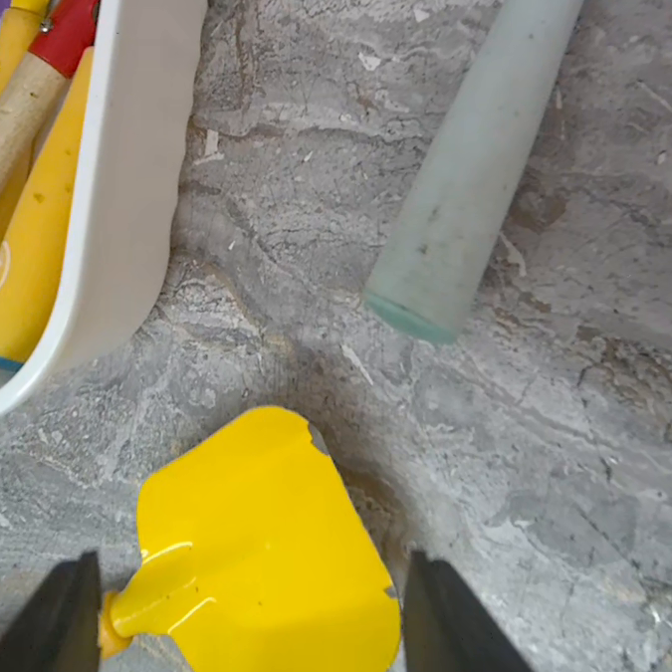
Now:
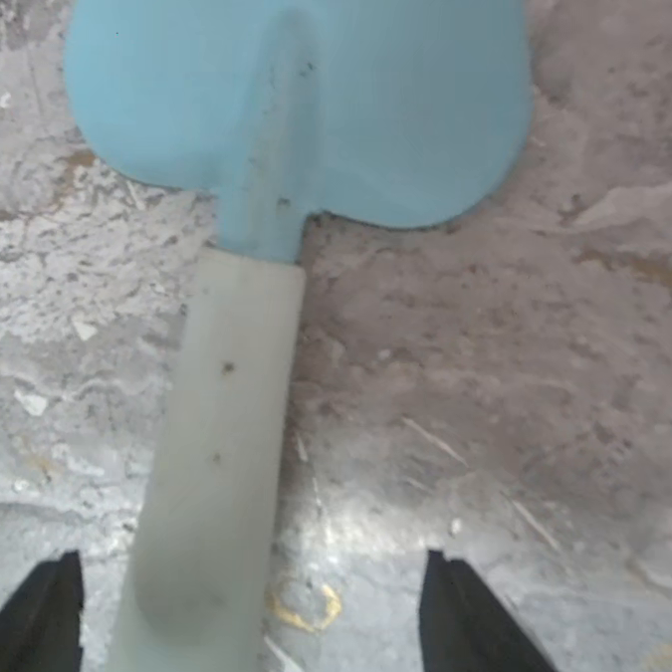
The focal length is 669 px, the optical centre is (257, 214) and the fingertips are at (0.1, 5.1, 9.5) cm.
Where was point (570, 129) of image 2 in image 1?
out of view
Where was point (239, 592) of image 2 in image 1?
[527, 115]
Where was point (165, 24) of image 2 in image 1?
out of view
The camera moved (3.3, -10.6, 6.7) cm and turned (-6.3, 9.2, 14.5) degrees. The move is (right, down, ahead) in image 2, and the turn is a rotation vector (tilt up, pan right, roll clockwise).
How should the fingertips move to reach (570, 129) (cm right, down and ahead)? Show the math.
Match in image 1: out of view, so can't triangulate
Estimated depth: about 10.4 cm
Right of the camera = (x - centre x) * depth / focal length = (570 - 257) * 10.4 / 669 = 4.9 cm
Down from the camera = (y - centre y) * depth / focal length = (129 - 214) * 10.4 / 669 = -1.3 cm
Offset = (right, down, depth) - fingertips = (4.9, -1.3, 10.4) - (0.1, 5.1, 9.5) = (4.8, -6.4, 0.9) cm
Is that point where the fingertips would close? no
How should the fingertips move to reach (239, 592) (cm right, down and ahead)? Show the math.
Match in image 1: (527, 115)
Lens distortion: small
Without the rotation = (527, 115) rotated by (6.3, -9.2, -14.5) degrees = (374, -5)
Disparity in y = -5 - 592 = -597 px
Pixels from centre = -5 - 214 = -219 px
Depth = (focal length * move down - pixels from centre * move ahead) / disparity = (669 * (-10.6) - (-219) * 6.7) / (-597) = (-7091.4 - (-1467.3)) / (-597) = -5624.1 / (-597) = 9.4 cm
Right of the camera: about -0.2 cm
Down from the camera: about 5.0 cm
Offset = (right, down, depth) - fingertips = (-0.2, 5.0, 9.4) - (0.1, 5.1, 9.5) = (-0.3, -0.1, -0.1) cm
Is that point where the fingertips would close? yes
